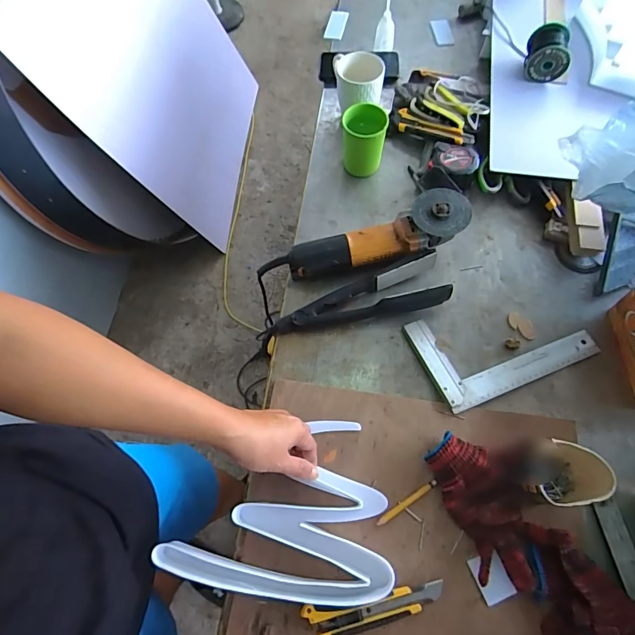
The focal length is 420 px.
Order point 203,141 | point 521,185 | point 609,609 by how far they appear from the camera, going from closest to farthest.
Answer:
1. point 609,609
2. point 521,185
3. point 203,141

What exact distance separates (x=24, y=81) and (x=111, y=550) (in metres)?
1.019

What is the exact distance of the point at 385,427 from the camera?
22.92 inches

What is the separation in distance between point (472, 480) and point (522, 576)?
0.110 m

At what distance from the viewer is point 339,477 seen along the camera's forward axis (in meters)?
0.553

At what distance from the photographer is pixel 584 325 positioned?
2.132 ft

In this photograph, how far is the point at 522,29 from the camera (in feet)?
3.056

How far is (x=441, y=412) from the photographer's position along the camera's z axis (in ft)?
1.929

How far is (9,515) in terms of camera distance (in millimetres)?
296

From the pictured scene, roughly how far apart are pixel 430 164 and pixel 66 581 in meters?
0.751

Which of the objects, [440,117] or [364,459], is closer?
[364,459]

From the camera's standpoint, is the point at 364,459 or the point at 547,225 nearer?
the point at 364,459

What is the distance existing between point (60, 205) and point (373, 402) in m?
0.976

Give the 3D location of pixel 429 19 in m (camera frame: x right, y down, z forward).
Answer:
(0.253, -0.674, 0.949)

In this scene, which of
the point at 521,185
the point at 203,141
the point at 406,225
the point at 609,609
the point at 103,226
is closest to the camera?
the point at 609,609

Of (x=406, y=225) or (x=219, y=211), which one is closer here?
(x=406, y=225)

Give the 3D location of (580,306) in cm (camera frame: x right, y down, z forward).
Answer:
(41.9, -1.7, 66.9)

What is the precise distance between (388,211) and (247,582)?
1.974 feet

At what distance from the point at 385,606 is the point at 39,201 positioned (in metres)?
1.158

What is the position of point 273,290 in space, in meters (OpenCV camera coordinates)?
(-0.160, -0.097, 1.516)

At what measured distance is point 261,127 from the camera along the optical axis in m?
1.799

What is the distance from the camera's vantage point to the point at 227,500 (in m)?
1.003

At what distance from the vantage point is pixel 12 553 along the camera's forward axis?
11.16 inches
